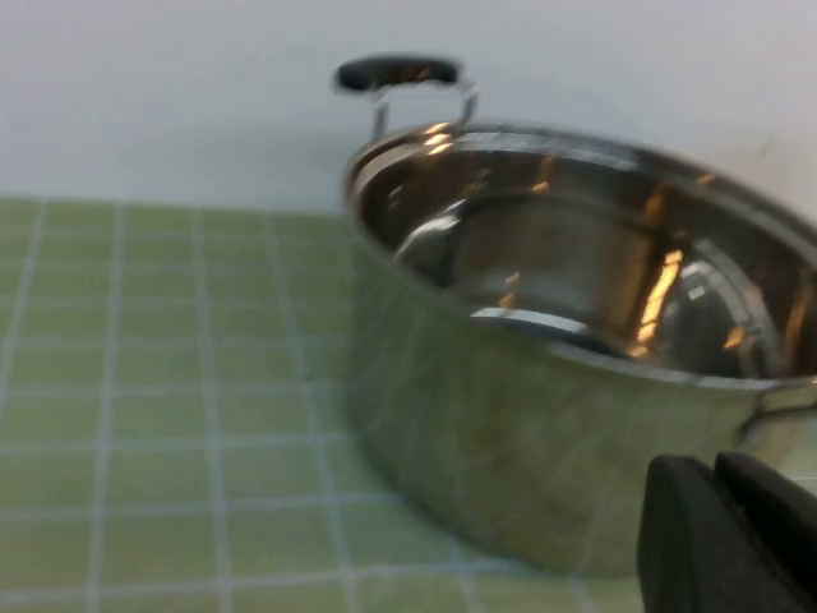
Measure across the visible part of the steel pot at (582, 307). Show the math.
Real span ≈ 23.4 cm
Opposite edges: (577, 134), (577, 570)
Span in pixels = 570 - 134 = 436 px
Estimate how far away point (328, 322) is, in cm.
50.8
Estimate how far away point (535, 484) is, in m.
0.32
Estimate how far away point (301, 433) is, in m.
0.41
